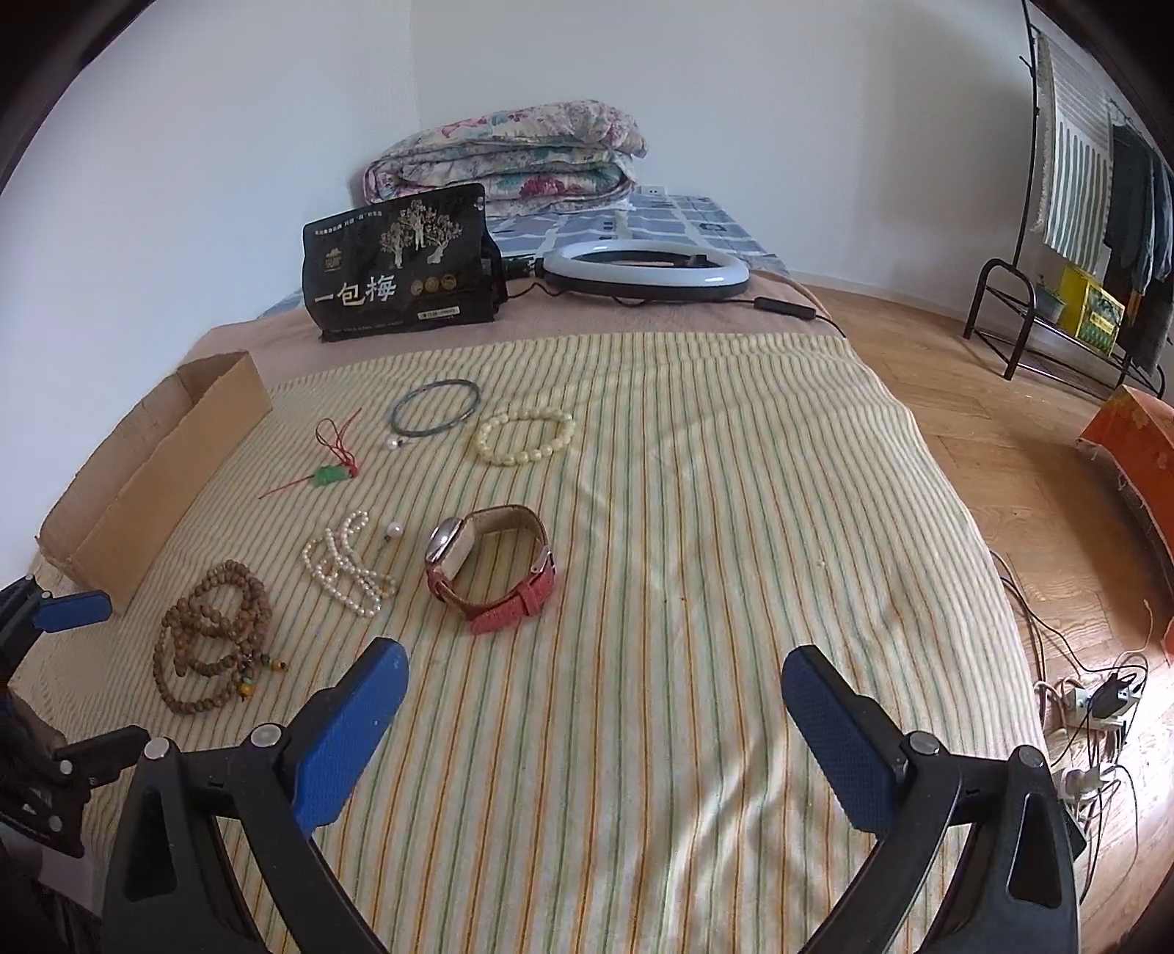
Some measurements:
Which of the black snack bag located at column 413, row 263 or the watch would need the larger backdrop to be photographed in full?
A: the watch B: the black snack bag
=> B
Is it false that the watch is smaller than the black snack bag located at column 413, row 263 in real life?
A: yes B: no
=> B
